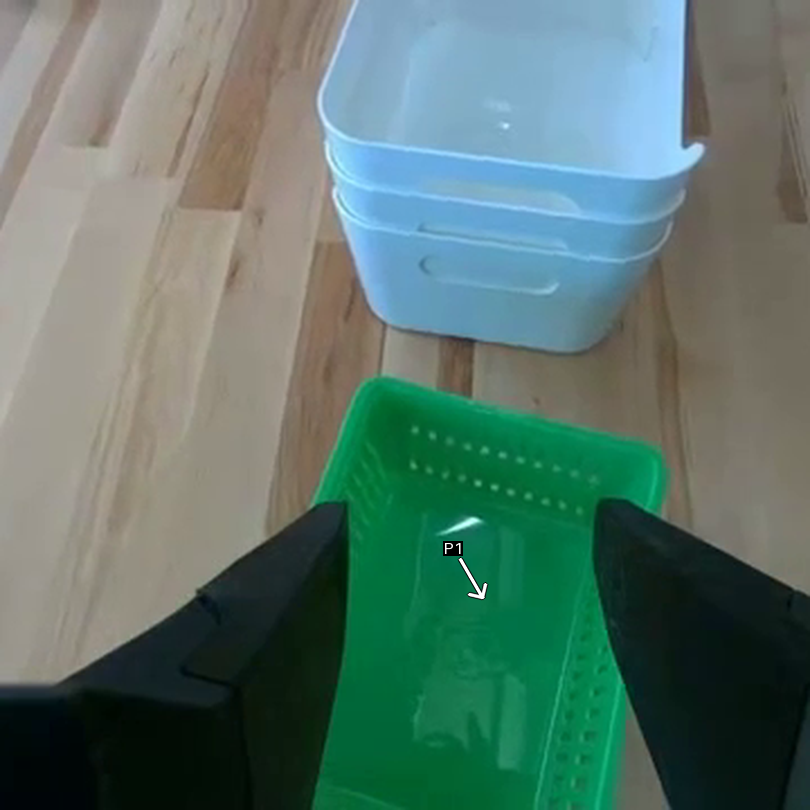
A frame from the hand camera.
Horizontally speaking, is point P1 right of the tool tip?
Yes.
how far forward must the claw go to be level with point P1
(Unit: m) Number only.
0.158
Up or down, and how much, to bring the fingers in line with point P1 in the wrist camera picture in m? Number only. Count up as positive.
-0.118
